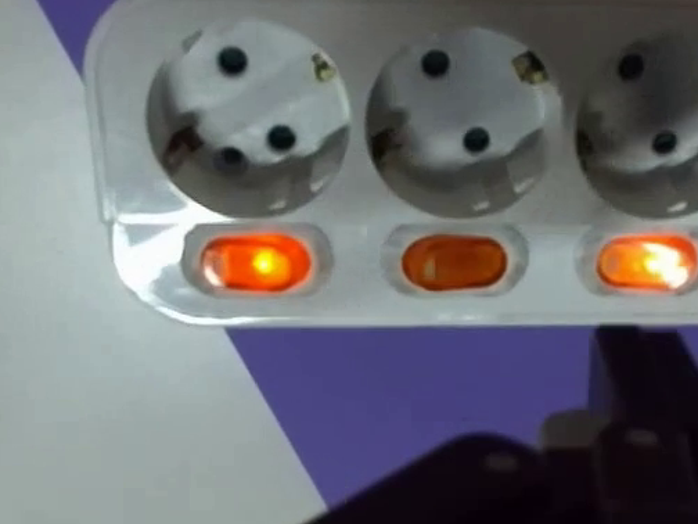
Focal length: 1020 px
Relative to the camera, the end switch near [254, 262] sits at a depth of 22 centimetres.
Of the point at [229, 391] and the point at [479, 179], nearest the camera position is the point at [479, 179].
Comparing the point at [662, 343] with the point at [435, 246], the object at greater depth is the point at [435, 246].
